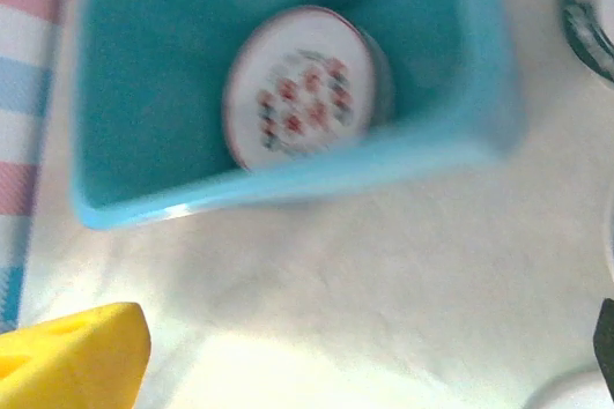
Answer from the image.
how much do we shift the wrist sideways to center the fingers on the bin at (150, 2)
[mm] Left 198mm
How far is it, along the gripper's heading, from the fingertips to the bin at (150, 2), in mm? 361mm
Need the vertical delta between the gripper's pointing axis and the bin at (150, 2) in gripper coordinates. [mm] Up 15mm
